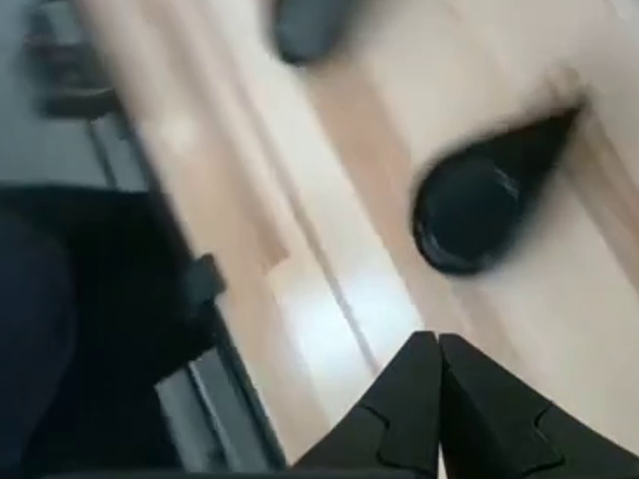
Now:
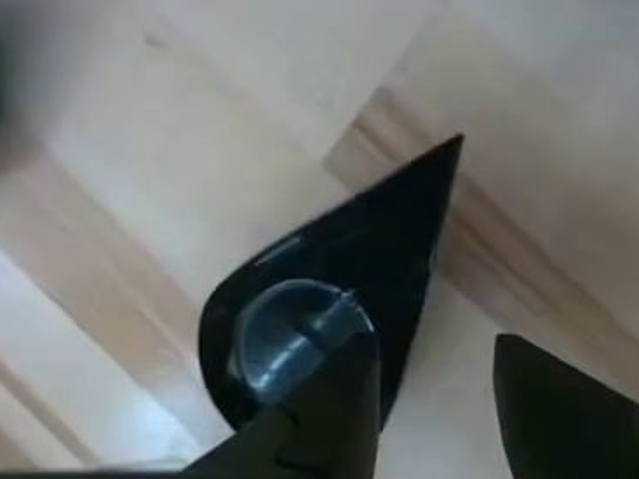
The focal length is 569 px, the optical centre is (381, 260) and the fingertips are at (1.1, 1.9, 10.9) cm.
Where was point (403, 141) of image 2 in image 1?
[564, 88]
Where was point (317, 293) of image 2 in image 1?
[490, 172]
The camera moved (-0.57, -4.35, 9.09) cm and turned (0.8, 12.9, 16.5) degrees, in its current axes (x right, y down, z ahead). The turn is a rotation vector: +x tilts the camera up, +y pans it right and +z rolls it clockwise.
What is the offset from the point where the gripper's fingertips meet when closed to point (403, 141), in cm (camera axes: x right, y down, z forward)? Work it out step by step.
Match in image 1: (564, 88)
Lens distortion: small
With the camera's turn undone = (564, 88) rotated by (-0.8, -12.9, -16.5) degrees = (379, 77)
Disparity in y = 77 - 141 = -64 px
Pixels from centre = 77 - 260 = -183 px
Depth = (focal length * move down - pixels from centre * move ahead) / disparity = (569 * (-4.35) - (-183) * 9.09) / (-64) = (-2475.15 - (-1663.47)) / (-64) = -811.68 / (-64) = 12.7 cm
Right of the camera = (x - centre x) * depth / focal length = (403 - 381) * 12.7 / 569 = 0.5 cm
Down from the camera = (y - centre y) * depth / focal length = (141 - 260) * 12.7 / 569 = -2.7 cm
Offset = (right, down, depth) - fingertips = (0.5, -2.7, 12.7) - (1.1, 1.9, 10.9) = (-0.6, -4.6, 1.8) cm
Between the fingers? no
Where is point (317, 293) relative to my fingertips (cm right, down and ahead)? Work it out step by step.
Match in image 1: (490, 172)
Lens distortion: small
With the camera's turn undone = (490, 172) rotated by (-0.8, -12.9, -16.5) degrees = (334, 172)
Disparity in y = 172 - 293 = -121 px
Pixels from centre = 172 - 260 = -88 px
Depth = (focal length * move down - pixels from centre * move ahead) / disparity = (569 * (-4.35) - (-88) * 9.09) / (-121) = (-2475.15 - (-799.92)) / (-121) = -1675.23 / (-121) = 13.8 cm
Right of the camera = (x - centre x) * depth / focal length = (317 - 381) * 13.8 / 569 = -1.6 cm
Down from the camera = (y - centre y) * depth / focal length = (293 - 260) * 13.8 / 569 = 0.8 cm
Offset = (right, down, depth) - fingertips = (-1.6, 0.8, 13.8) - (1.1, 1.9, 10.9) = (-2.7, -1.1, 2.9) cm
Between the fingers? no
